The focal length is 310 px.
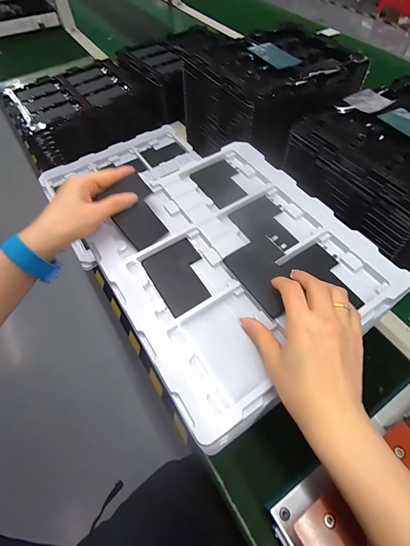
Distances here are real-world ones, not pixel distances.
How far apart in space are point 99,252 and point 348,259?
296 millimetres

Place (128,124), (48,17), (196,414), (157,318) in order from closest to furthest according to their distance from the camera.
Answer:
(196,414), (157,318), (128,124), (48,17)

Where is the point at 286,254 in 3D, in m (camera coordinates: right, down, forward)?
(0.095, -0.022, 0.353)

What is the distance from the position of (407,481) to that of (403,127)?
0.424 m

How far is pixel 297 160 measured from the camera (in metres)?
0.434

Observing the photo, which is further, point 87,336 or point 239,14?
point 239,14

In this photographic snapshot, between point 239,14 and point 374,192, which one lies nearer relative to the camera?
point 374,192

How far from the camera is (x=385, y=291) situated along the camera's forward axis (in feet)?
1.062

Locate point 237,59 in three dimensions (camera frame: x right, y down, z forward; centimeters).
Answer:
(6.1, -39.4, 53.9)

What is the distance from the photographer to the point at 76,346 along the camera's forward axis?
2.590 feet

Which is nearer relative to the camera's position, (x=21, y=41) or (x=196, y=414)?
(x=196, y=414)

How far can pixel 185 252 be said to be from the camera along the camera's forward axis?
37.4cm

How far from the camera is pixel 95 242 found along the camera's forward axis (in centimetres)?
37.8

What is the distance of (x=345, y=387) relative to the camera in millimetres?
233

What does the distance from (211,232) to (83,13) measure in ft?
3.989

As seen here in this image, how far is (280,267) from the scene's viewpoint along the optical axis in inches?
13.70

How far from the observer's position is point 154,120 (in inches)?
27.68

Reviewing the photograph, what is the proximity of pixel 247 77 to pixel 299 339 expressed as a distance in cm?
45.8

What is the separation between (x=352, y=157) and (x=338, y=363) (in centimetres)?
27.0

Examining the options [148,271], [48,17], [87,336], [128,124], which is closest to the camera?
[148,271]

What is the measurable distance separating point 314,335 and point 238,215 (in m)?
0.206

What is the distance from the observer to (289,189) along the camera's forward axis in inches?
16.17

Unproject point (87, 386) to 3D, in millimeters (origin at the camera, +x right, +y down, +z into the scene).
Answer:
(-296, 286, 804)
